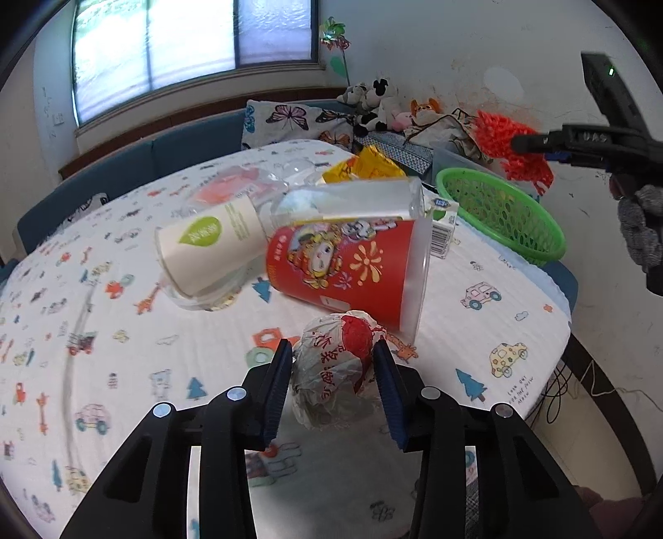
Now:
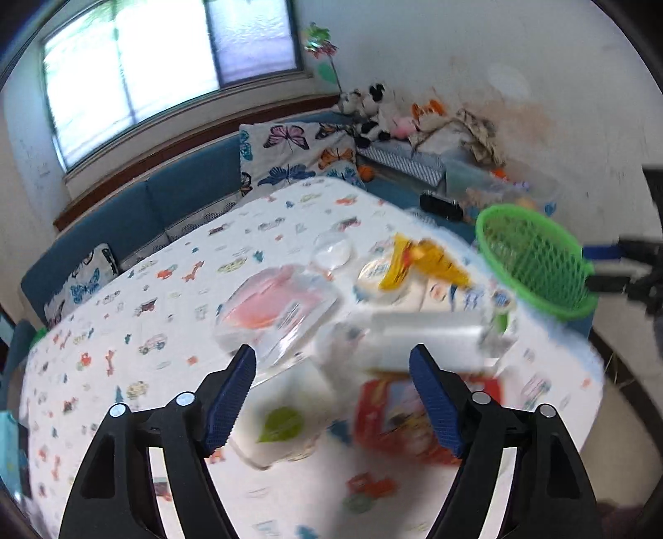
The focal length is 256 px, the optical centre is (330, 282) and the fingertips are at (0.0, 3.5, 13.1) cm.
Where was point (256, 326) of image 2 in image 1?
[213, 201]
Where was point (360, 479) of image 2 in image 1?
[268, 334]
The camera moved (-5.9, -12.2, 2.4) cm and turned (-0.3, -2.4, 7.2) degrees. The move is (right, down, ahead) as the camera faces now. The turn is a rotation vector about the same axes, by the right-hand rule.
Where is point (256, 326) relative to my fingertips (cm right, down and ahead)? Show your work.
Same point in image 1: (213, 201)
Lens distortion: too large to triangulate
Depth ~ 24.4 cm
Right of the camera ~ -7.4 cm
Down from the camera ~ 4.4 cm
Offset = (right, down, depth) - fingertips = (-7.4, 4.4, 24.4) - (0.0, 3.5, 13.1) = (-7.4, 0.9, 11.3) cm
Would the fingertips close on that exact spot? no
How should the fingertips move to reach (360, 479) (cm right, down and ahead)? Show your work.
Same point in image 1: (268, 334)
Lens distortion: too large to triangulate
Depth ~ 16.6 cm
Right of the camera ~ 2.5 cm
Down from the camera ~ 16.5 cm
Offset = (right, down, depth) - fingertips = (2.5, 16.5, 16.6) - (0.0, 3.5, 13.1) = (2.5, 13.0, 3.5) cm
Would the fingertips close on that exact spot? no
